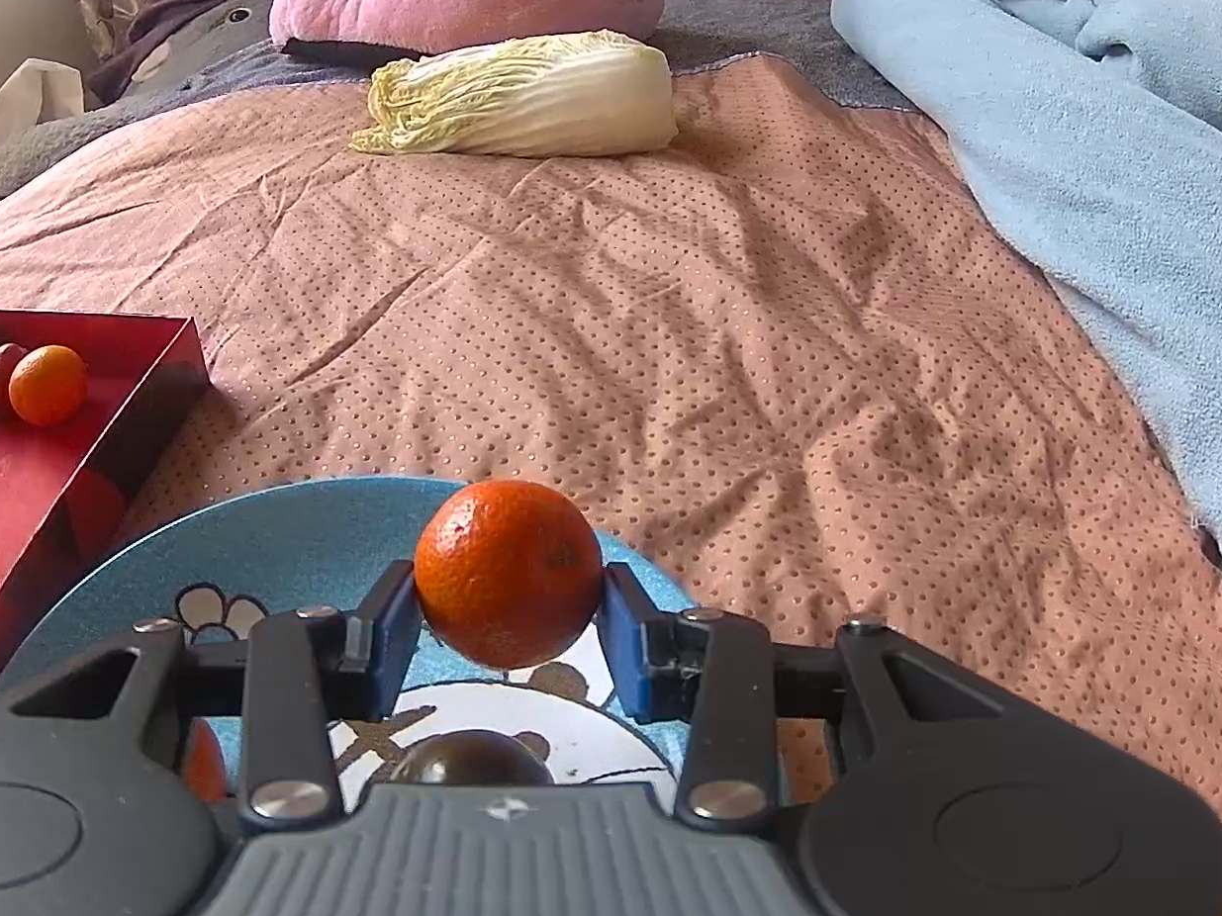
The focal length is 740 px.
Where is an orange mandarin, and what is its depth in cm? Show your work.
Location: (508, 569)
Edges: (454, 650), (563, 494)
Size in the image = √((563 - 454)² + (650 - 494)²) = 190 px
Actual size ≈ 3.5 cm
Distance from the camera = focal length · actual size / size in the image = 740 · 3.5 / 190 = 13.6 cm
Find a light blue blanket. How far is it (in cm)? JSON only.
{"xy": [1106, 114], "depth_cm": 25.1}
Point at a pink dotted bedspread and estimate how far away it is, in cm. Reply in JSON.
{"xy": [611, 341], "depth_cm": 29.1}
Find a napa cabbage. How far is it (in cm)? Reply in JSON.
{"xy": [522, 99], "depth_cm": 40.9}
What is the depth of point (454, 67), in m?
0.429
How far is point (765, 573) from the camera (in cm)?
19.9
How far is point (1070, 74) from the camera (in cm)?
27.5
